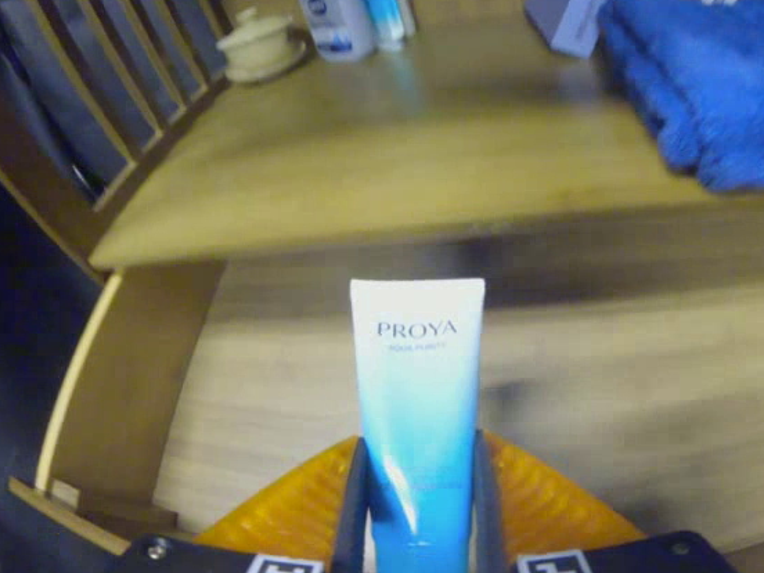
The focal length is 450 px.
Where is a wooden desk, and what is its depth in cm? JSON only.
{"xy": [414, 159], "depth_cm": 24.9}
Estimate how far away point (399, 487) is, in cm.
11.8
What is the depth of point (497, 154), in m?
0.238
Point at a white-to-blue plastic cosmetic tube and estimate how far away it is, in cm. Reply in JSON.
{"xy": [415, 408], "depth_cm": 12.2}
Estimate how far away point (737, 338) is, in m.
0.241
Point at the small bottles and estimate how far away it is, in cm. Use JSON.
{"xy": [352, 0], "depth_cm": 34.4}
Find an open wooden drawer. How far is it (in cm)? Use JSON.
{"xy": [635, 381], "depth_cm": 24.2}
